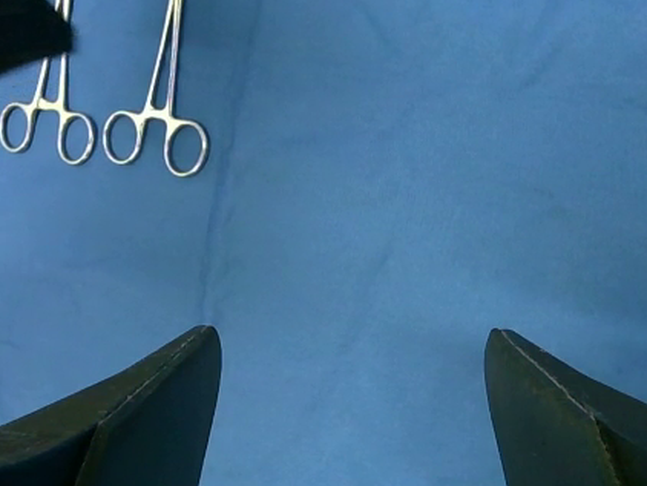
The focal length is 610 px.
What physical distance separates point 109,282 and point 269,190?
11.9 cm

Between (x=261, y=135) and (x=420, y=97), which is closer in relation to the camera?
(x=420, y=97)

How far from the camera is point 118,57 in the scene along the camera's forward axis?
355 mm

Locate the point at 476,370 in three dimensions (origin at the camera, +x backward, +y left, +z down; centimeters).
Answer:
(-27.9, -7.2, 6.0)

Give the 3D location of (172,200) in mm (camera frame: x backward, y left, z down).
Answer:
(-343, 84, -24)

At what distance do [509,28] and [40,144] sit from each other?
0.284m

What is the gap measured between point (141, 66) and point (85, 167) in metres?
0.070

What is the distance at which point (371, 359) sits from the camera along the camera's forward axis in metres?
0.300

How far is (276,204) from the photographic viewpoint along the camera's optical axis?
31.8 cm

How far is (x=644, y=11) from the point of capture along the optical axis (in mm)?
248

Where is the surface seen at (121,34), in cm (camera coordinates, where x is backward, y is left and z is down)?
(-35.4, 11.6, -12.0)

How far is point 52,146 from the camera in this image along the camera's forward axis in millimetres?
377

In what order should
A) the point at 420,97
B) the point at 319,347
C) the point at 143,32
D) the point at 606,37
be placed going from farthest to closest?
1. the point at 143,32
2. the point at 319,347
3. the point at 420,97
4. the point at 606,37

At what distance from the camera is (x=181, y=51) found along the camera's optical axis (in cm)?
33.9

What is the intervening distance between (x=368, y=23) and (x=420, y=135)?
0.202 feet

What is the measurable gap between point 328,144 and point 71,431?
0.238 m

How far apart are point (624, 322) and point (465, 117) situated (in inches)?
4.55

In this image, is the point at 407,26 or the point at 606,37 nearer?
the point at 606,37

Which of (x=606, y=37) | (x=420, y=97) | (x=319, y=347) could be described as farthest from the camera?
(x=319, y=347)

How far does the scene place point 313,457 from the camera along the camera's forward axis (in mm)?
313

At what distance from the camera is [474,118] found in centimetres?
27.7

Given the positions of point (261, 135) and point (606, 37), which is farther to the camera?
point (261, 135)

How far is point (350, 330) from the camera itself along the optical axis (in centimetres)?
30.4
